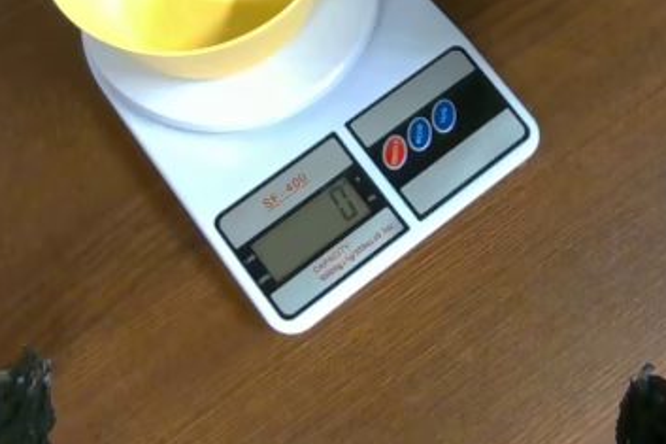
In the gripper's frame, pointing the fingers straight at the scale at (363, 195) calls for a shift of 0.9 cm right and 5.3 cm down.
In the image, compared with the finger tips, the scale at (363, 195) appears higher.
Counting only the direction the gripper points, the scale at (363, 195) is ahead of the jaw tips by 17.5 cm.
